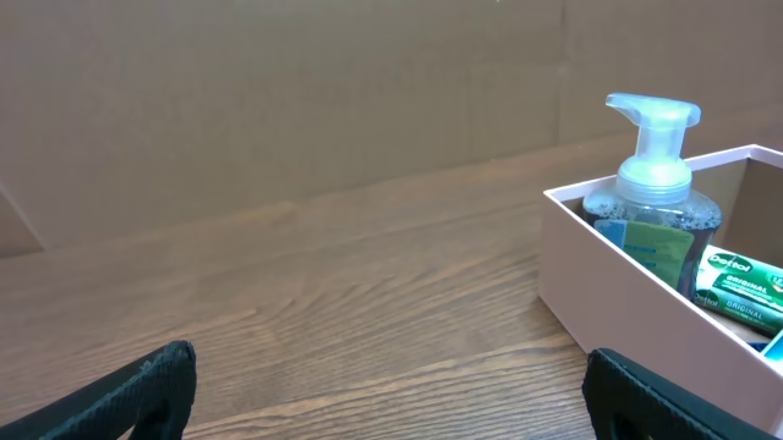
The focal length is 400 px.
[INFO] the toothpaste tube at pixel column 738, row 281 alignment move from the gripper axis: 26.0 cm right, 9.9 cm down.
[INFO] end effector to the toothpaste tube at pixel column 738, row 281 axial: 17.5 cm.
